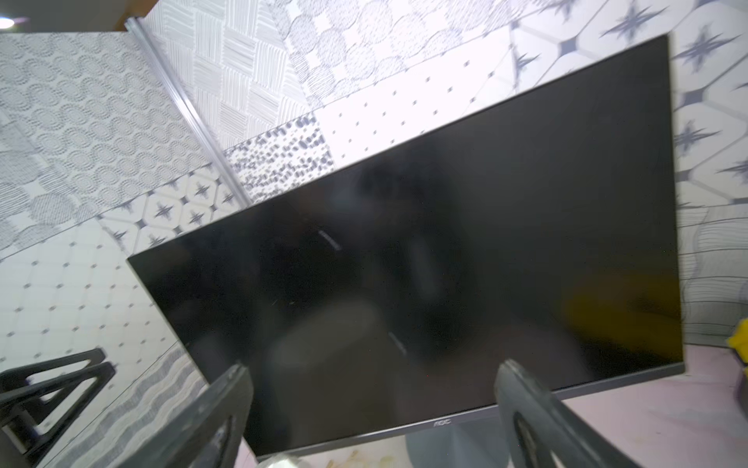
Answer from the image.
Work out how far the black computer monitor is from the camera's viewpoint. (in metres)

Roughly 0.318 m.

